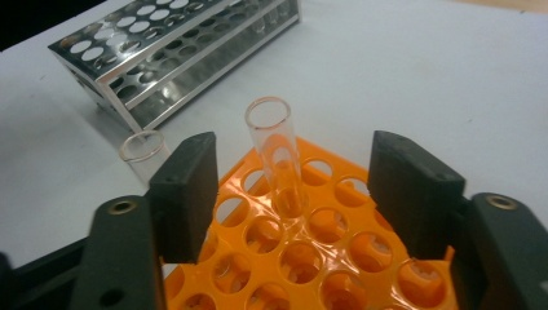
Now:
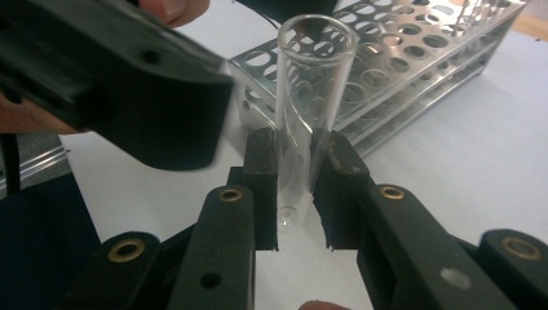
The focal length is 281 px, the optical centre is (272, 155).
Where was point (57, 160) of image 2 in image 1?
hidden
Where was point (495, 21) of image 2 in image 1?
out of view
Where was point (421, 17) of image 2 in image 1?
out of view
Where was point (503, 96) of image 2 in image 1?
[314, 34]
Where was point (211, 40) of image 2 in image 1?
hidden
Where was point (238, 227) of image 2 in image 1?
on the gripper
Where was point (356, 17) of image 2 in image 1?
out of view
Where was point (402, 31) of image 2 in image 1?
out of view
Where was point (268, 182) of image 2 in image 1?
on the gripper
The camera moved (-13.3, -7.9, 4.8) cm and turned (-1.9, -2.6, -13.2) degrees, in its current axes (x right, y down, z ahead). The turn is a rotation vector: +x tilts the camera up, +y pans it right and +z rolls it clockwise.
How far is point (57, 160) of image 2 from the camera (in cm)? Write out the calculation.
Match in image 1: hidden, so can't triangulate
Depth: about 109.6 cm
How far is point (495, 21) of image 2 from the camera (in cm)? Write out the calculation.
Match in image 1: out of view, so can't triangulate
Depth: about 22.9 cm
